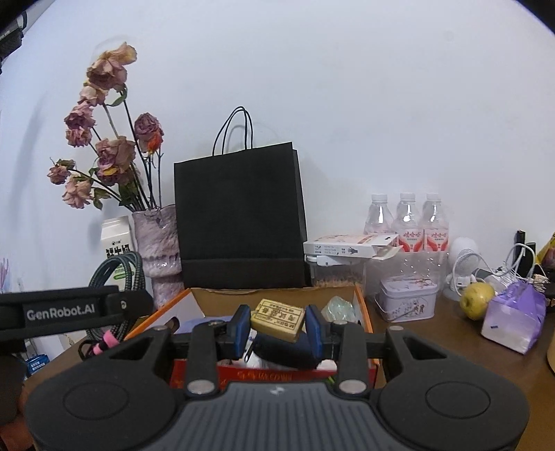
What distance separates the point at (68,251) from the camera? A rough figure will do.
0.73 m from the camera.
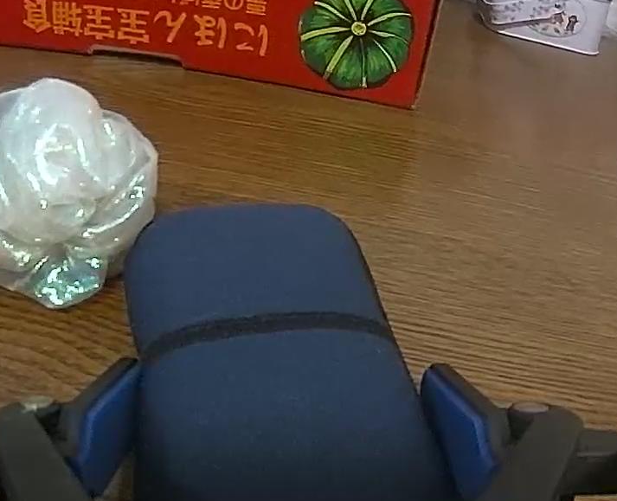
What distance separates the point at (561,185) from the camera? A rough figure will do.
0.30 m from the camera.
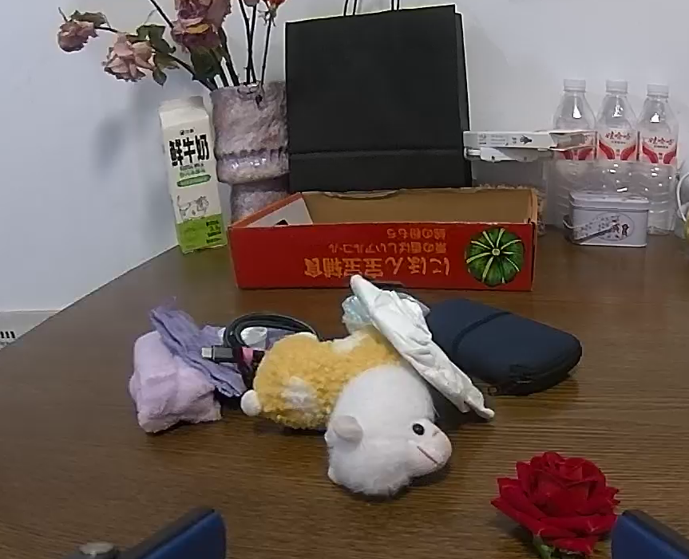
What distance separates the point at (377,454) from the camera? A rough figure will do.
0.28 m from the camera.
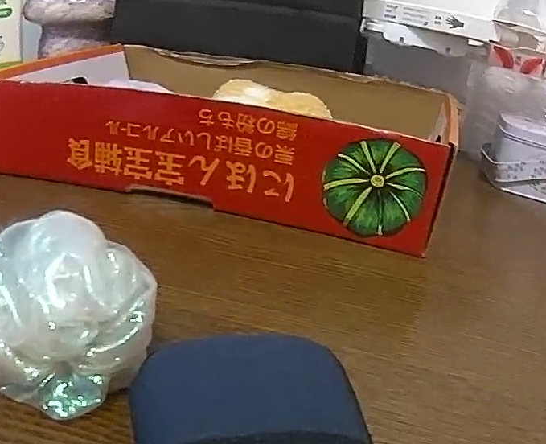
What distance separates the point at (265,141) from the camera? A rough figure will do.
0.34 m from the camera.
